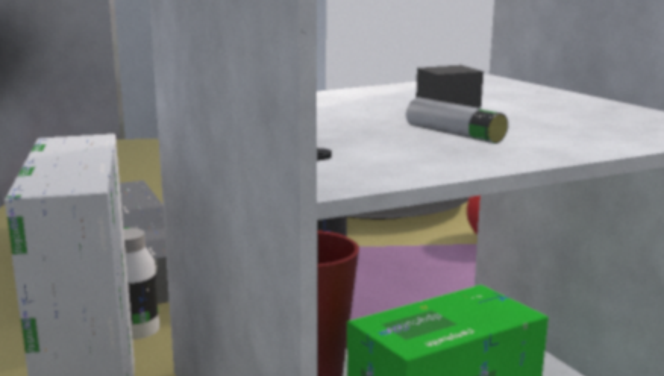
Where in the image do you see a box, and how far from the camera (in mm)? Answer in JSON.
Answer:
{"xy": [444, 367], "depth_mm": 543}

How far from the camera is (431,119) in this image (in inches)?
19.72

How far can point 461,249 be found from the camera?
948 millimetres

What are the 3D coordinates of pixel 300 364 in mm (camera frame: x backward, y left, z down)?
(-390, 15, 87)

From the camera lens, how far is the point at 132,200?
954 millimetres

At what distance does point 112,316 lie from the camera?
487 millimetres

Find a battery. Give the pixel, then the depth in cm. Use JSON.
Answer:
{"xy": [458, 120], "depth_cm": 48.5}

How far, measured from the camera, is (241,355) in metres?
0.48

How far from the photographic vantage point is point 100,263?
475mm

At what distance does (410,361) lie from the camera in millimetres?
523

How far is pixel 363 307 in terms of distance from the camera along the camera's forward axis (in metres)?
0.79

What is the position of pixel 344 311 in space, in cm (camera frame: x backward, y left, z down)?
(-60.4, -0.9, 9.3)
